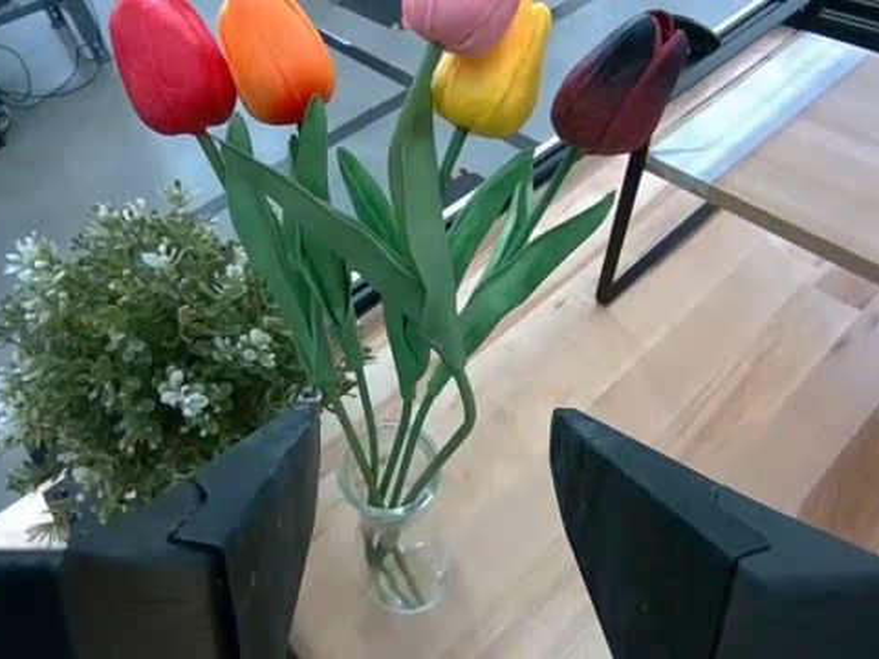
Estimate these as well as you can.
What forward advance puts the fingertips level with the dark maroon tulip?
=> Around 10.0 cm to go.
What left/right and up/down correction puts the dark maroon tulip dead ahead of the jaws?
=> It needs 5.8 cm right and 6.2 cm up.
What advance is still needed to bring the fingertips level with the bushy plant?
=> That'd be 15.2 cm.
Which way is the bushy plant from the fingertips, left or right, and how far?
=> From here, 11.9 cm left.
